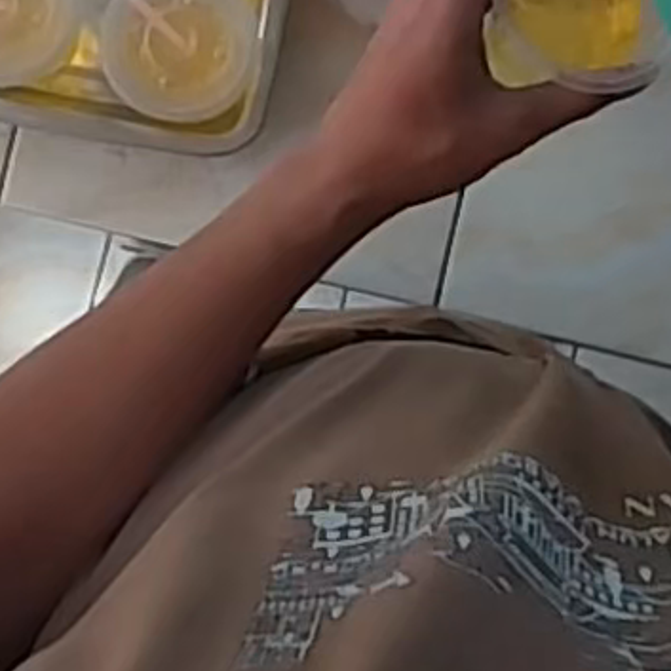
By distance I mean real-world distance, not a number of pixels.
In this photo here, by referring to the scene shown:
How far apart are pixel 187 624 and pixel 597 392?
0.206 meters

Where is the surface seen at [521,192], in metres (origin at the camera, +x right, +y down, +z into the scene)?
(0.127, -0.098, 0.801)

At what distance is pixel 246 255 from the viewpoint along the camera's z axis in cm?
47.0

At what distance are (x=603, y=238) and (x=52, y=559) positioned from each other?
495 millimetres

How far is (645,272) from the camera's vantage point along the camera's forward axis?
81.2cm

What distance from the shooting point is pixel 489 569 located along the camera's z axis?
1.048 feet

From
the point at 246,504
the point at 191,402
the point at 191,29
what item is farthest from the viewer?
the point at 191,29

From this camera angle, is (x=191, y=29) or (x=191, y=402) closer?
(x=191, y=402)

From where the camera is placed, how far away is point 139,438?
1.488 feet

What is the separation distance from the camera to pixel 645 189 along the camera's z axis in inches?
31.84

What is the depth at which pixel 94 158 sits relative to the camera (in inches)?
30.61

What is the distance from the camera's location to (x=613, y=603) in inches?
13.60

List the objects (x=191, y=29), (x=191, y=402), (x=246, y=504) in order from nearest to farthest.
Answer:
(x=246, y=504) → (x=191, y=402) → (x=191, y=29)

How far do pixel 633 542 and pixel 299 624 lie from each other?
0.121m

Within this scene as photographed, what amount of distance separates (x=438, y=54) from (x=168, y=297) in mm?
146

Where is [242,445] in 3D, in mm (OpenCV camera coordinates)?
(-32, 38, 417)

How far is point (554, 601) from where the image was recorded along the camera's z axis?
0.331 metres

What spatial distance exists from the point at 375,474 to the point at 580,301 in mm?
453

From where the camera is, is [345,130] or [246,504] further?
[345,130]

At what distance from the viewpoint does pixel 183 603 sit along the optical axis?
0.324 metres

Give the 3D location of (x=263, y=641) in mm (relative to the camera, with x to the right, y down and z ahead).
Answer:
(-18, 76, 301)

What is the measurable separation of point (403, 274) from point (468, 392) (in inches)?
14.15

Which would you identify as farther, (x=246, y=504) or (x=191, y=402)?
(x=191, y=402)
